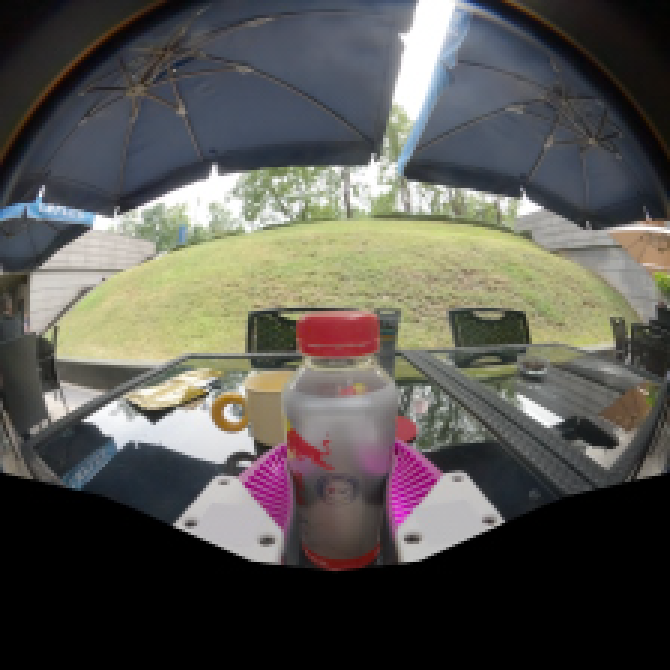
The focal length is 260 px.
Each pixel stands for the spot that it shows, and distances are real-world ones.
how far the spot at pixel (166, 213) from the spot at pixel (515, 432)
Reply in plain English.
In the real scene, the spot at pixel (166, 213) and the spot at pixel (515, 432) are separated by 6.31 meters, point to point.
What's the camera depth reading for the spot at pixel (399, 264)? Reply in plain English.
The distance between the camera and the spot at pixel (399, 264) comes out to 3.95 meters.
Work out which of the spot at pixel (145, 306) and the spot at pixel (450, 186) is closer to the camera. Reply in plain English.
Between the spot at pixel (145, 306) and the spot at pixel (450, 186), the one closer to the camera is the spot at pixel (450, 186).
Find the real distance, not the image one, between the spot at pixel (465, 387) and the spot at pixel (372, 237). Reply in plain English.
The vector from the spot at pixel (465, 387) to the spot at pixel (372, 237) has a length of 4.25 meters.
The spot at pixel (450, 186) to the spot at pixel (399, 264), how far? Reply in plain English.
Straight-line distance, the spot at pixel (450, 186) to the spot at pixel (399, 264): 2.27 meters.
Report the depth value at the spot at pixel (515, 432). Reply in plain English.
Judging by eye, the spot at pixel (515, 432) is 0.29 meters from the camera.
Depth order question: does the spot at pixel (372, 237) come after the spot at pixel (465, 387) going away from the camera?
yes
